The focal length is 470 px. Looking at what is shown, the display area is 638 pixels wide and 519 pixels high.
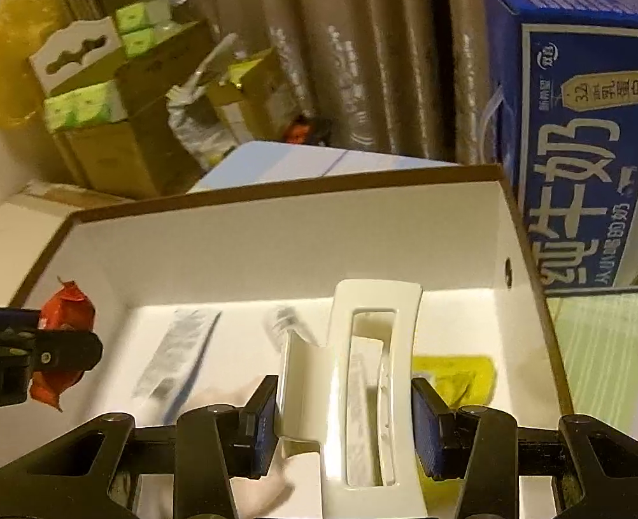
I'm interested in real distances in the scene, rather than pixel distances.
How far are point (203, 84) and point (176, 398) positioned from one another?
903mm

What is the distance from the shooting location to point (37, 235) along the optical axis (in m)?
1.184

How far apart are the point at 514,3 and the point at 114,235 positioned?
1.106ft

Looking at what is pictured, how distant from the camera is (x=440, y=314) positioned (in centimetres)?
36.0

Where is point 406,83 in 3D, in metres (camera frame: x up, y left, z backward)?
(0.552, -0.268, -1.403)

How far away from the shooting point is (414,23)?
4.034ft

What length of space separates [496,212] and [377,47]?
48.68 inches

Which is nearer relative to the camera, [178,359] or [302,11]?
[178,359]

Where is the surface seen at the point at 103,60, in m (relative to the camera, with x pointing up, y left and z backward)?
(0.584, 0.639, -1.216)

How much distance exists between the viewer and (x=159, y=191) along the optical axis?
3.802ft

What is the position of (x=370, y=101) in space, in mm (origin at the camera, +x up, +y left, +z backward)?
(544, -172, -1577)

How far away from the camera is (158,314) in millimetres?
424

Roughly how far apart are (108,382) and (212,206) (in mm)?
180

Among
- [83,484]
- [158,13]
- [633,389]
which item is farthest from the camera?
[158,13]

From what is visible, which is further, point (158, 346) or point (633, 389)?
point (158, 346)

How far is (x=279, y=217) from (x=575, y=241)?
215 millimetres

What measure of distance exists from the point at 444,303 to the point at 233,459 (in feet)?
0.963

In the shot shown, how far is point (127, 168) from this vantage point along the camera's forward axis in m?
1.132

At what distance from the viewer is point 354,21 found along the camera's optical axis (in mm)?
1395

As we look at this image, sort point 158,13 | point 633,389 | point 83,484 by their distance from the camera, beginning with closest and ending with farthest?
point 83,484
point 633,389
point 158,13

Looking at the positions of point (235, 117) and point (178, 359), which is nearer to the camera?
point (178, 359)

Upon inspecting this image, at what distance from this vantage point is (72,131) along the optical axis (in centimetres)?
110.8

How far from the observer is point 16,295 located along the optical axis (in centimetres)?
29.8
